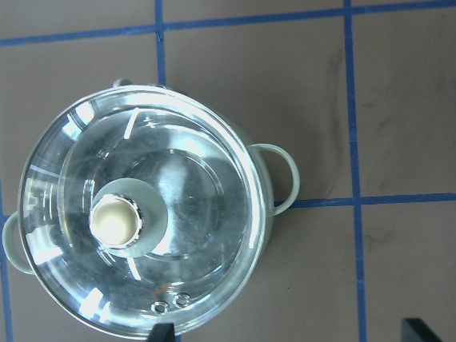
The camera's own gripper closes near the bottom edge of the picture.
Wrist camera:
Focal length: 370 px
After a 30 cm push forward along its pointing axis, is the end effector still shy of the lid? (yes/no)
No

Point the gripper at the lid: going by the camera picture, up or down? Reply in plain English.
Up, as the camera sees it.

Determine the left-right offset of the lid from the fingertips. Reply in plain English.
10.9 cm left, approximately.

